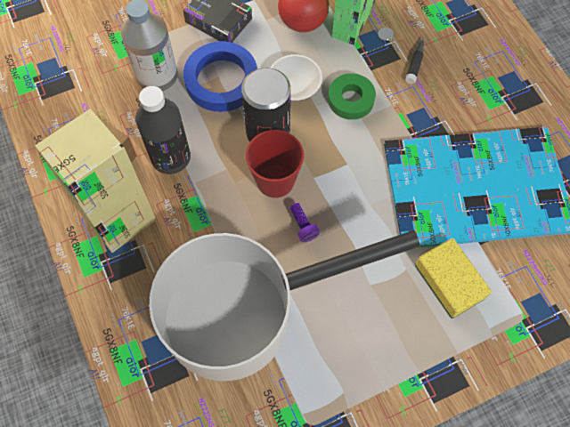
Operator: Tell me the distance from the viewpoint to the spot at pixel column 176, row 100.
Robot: Roughly 104.8cm from the viewpoint.
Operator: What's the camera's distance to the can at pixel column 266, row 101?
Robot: Depth: 90.4cm.
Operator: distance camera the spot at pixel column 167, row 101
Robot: The camera is 89.2cm from the spot at pixel column 167, row 101.
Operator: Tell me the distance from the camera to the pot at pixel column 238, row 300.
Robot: Depth: 91.9cm.
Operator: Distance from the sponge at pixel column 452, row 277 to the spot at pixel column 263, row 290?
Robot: That's roughly 25.2cm.
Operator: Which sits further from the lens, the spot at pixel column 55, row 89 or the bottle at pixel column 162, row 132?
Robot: The spot at pixel column 55, row 89 is deeper.
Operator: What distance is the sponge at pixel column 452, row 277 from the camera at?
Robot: The camera is 90.0cm from the sponge at pixel column 452, row 277.
